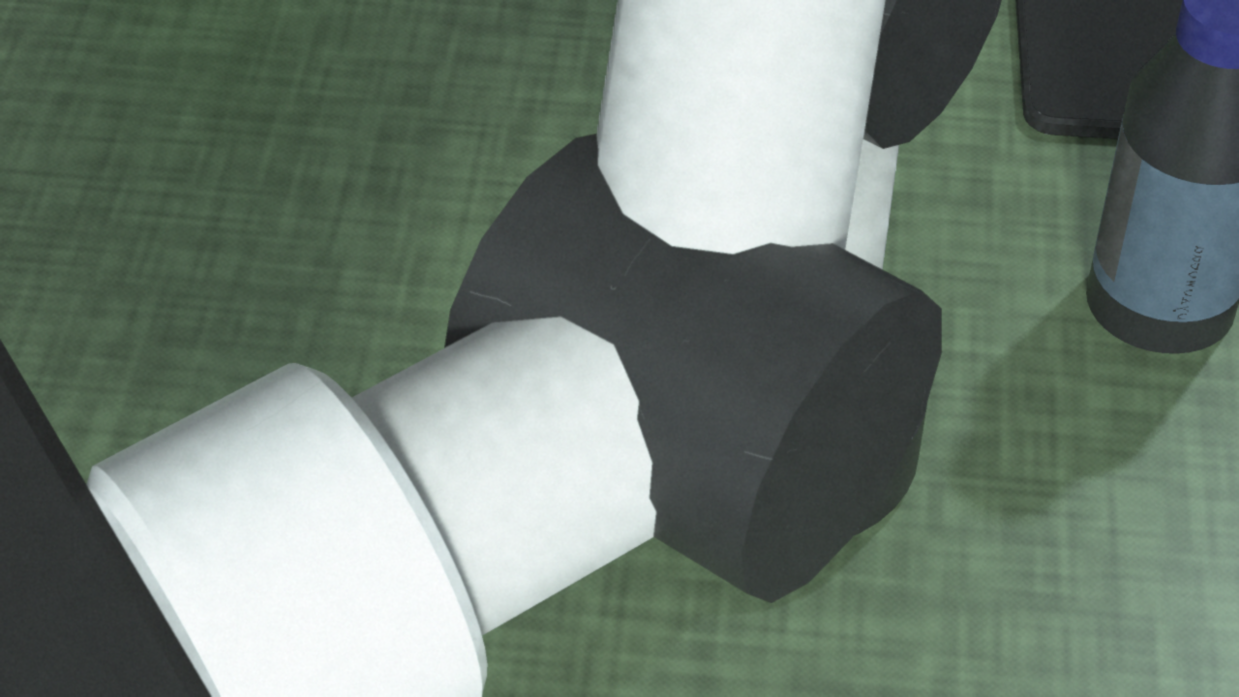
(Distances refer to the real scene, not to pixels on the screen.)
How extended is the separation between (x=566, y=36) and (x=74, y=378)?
0.238 m

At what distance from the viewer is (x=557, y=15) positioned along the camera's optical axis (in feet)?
3.118

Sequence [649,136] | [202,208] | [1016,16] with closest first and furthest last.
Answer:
[649,136]
[202,208]
[1016,16]

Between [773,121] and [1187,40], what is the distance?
0.316 metres

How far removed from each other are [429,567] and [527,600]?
0.121 ft

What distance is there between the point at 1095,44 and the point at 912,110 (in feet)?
0.961

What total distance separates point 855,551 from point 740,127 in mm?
310

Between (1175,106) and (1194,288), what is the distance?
7.0 cm

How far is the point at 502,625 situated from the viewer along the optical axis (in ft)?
2.452

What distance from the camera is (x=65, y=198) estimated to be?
873 mm

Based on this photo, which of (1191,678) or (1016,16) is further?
(1016,16)

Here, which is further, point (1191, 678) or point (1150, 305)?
point (1150, 305)

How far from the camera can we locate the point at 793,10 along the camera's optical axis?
1.587 feet

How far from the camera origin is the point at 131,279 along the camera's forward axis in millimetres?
846

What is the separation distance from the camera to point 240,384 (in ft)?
2.669

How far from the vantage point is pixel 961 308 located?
2.773ft

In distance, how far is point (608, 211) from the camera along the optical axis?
0.490 metres

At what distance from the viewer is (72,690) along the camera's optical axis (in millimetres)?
447

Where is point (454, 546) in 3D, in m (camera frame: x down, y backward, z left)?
(0.036, -0.465, 0.030)

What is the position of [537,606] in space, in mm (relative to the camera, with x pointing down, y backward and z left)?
(77, -753, 24)

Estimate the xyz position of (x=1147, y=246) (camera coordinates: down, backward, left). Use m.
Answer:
(-0.032, -0.804, -0.168)

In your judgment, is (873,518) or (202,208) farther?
(202,208)

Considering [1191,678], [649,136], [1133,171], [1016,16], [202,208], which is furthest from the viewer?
[1016,16]
